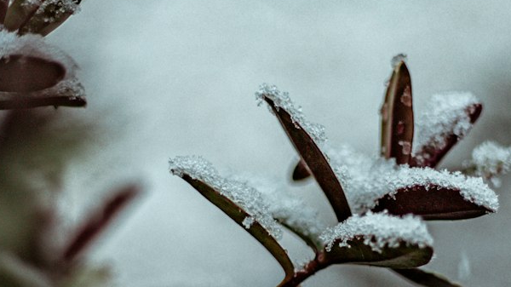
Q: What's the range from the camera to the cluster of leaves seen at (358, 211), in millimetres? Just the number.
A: 234
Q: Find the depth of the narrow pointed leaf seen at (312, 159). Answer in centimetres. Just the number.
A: 23
